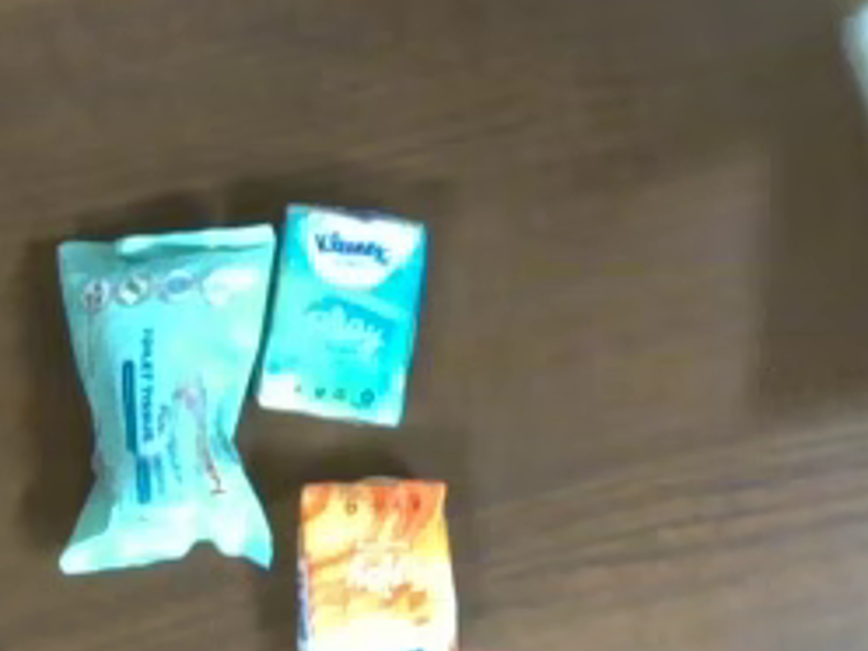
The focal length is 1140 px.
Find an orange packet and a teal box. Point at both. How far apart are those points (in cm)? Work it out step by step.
Orange packet: pixel (372, 523), depth ≈ 40.6 cm
Teal box: pixel (348, 278), depth ≈ 41.1 cm
Gap in the image plane ≈ 8.8 cm
Depth gap = 41.1 − 40.6 = 0.5 cm
Total distance = √(gap in the image plane² + depth gap²) = √(8.8² + 0.5²) = 8.8 cm
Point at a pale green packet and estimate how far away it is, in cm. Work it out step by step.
Position in the image: (162, 292)
Opposite edges: (168, 236), (168, 558)
Size in the image = 558 − 236 = 322 px
Physical size ≈ 11.5 cm
Depth = focal length × physical size ÷ size in the image = 1140 × 11.5 ÷ 322 = 40.7 cm
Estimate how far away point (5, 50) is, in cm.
44.0
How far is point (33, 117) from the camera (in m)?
0.439
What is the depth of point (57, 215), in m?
0.436
